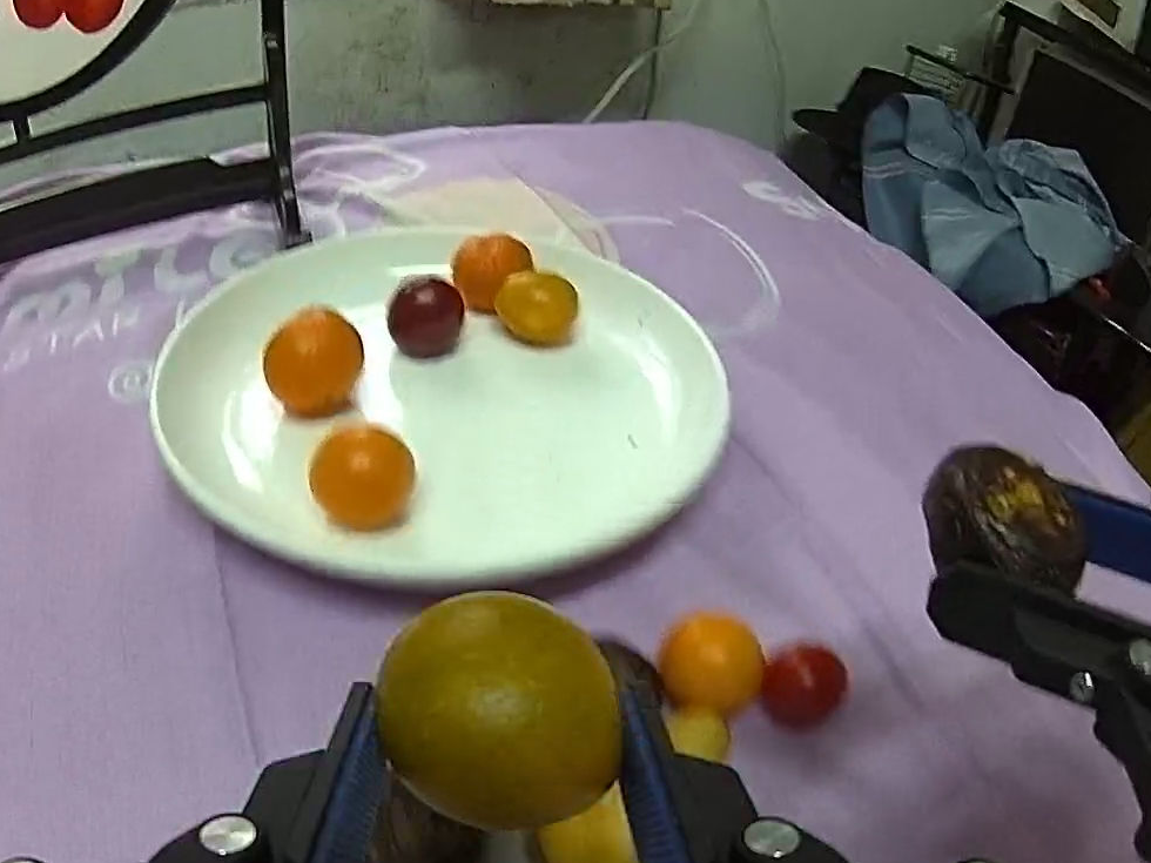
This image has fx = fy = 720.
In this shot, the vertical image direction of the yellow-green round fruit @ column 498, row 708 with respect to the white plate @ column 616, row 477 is down.
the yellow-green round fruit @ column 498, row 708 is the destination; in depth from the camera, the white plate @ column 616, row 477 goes closer
